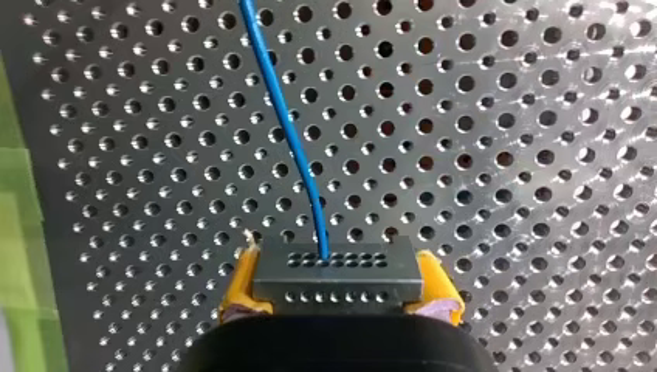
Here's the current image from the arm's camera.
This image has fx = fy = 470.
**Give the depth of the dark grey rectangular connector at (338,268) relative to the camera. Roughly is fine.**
Maybe 12 cm.

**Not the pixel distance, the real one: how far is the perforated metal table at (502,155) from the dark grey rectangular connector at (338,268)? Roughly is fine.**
The distance is about 17 cm.

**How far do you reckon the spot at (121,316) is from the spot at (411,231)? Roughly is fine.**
Roughly 19 cm in a straight line.

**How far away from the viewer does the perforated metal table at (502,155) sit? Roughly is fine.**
I'd say 25 cm.

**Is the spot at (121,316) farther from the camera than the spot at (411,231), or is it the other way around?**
The spot at (121,316) is further.

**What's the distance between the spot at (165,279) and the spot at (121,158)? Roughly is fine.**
Best guess: 8 cm.

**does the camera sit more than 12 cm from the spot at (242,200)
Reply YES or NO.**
YES

